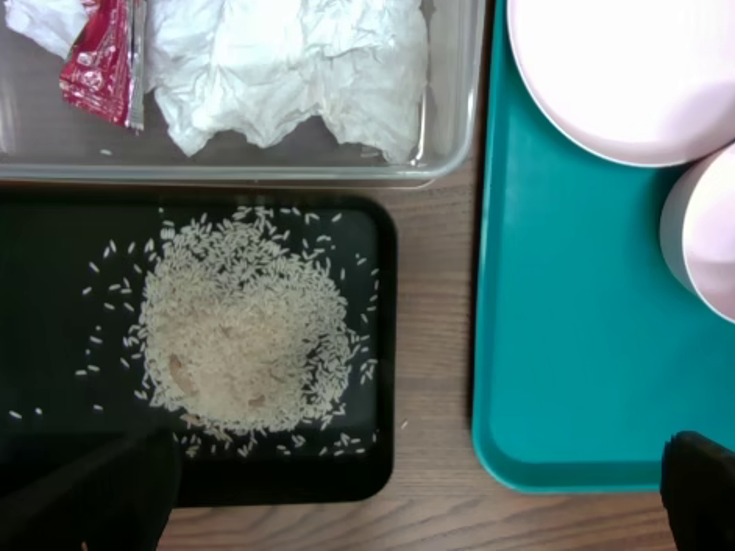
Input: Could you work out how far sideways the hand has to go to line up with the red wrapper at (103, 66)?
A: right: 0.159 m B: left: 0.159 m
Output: B: left: 0.159 m
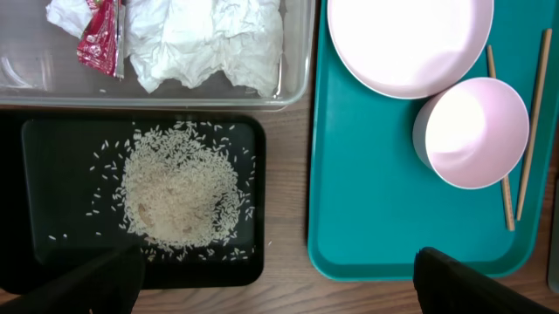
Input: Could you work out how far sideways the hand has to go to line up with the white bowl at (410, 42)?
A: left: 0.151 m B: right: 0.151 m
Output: B: right: 0.151 m
